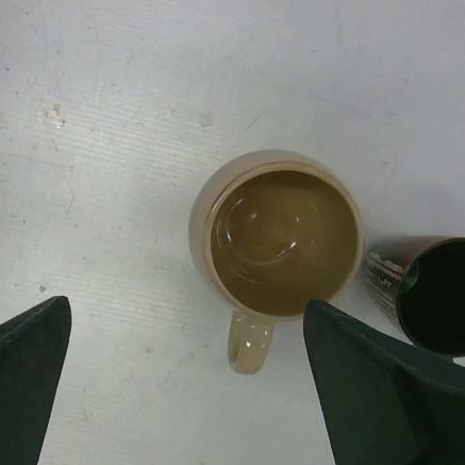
**If this photo were printed on clear film and viewed from the front, would the brown mug near (276, 226) be on the left or right of the small dark mug near (448, 289)? Return JSON.**
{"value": "left"}

**To place a cup beside the brown mug near (276, 226) on the side away from the small dark mug near (448, 289), should it go right or left of the brown mug near (276, 226) in the image? Return JSON.**
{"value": "left"}

